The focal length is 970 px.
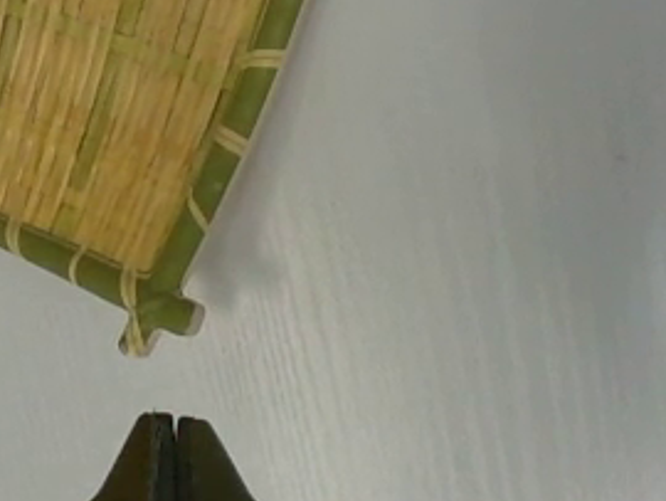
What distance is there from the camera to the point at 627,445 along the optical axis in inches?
9.23

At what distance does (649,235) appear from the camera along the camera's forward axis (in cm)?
22.8

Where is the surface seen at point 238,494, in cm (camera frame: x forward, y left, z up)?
(10.9, 1.1, -2.8)

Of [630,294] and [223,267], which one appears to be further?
[223,267]

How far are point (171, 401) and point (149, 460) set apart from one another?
0.482 ft

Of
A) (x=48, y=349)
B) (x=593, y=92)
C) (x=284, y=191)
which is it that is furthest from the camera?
(x=48, y=349)

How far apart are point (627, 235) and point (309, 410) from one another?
0.088 m

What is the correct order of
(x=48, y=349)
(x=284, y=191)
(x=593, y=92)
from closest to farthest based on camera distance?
(x=593, y=92) < (x=284, y=191) < (x=48, y=349)

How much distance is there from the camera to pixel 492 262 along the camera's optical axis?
0.237m

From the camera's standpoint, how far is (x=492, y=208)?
0.773 feet

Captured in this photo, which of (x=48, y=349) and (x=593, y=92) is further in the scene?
(x=48, y=349)

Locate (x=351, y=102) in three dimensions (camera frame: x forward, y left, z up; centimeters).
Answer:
(24.1, -0.4, 3.6)

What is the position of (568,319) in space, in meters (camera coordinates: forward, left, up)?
(0.235, -0.054, -0.016)

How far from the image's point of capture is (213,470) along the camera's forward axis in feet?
0.383

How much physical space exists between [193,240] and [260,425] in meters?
0.057

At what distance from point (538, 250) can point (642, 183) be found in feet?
0.086

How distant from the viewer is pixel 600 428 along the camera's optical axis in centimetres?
23.6

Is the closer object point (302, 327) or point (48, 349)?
point (302, 327)

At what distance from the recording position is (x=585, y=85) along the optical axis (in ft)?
0.745

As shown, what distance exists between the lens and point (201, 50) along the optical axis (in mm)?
240

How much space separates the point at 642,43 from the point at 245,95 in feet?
0.289

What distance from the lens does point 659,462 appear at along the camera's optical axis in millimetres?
233

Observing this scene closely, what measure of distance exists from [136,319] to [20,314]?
0.200ft
